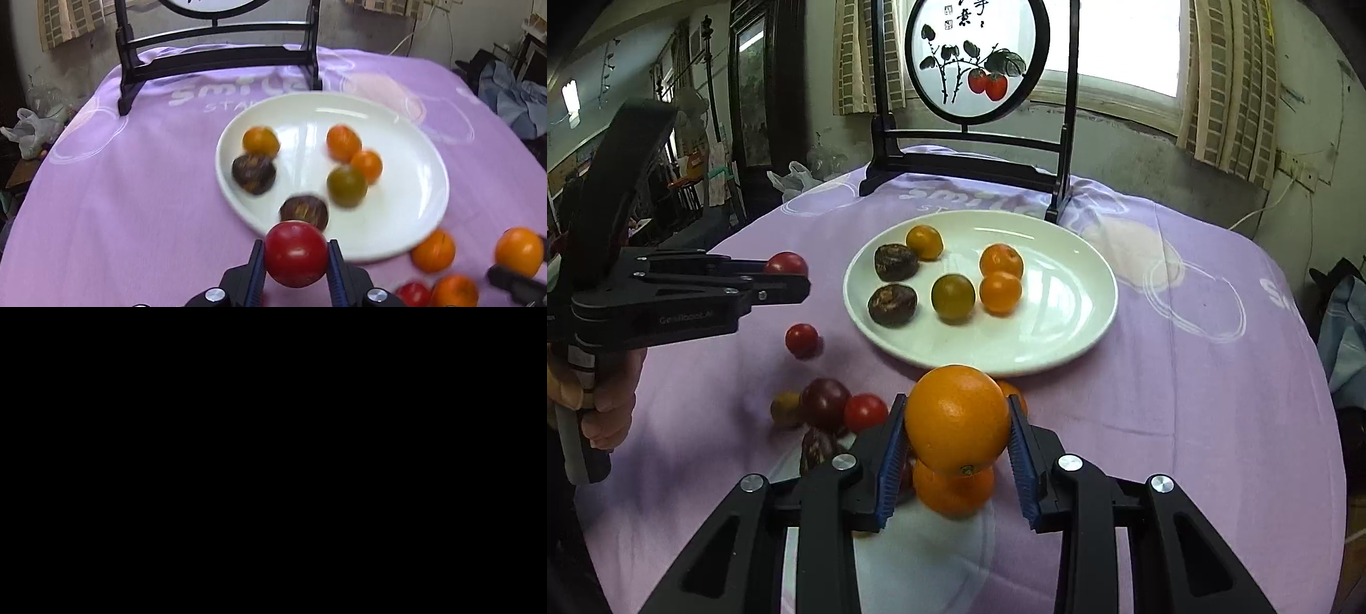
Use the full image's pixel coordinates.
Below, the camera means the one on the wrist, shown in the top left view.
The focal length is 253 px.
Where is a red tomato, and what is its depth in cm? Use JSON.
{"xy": [296, 254], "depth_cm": 10.4}
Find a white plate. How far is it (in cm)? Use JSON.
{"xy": [414, 178], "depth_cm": 27.6}
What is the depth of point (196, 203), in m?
0.239
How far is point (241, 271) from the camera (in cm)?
9.4
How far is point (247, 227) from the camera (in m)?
0.227
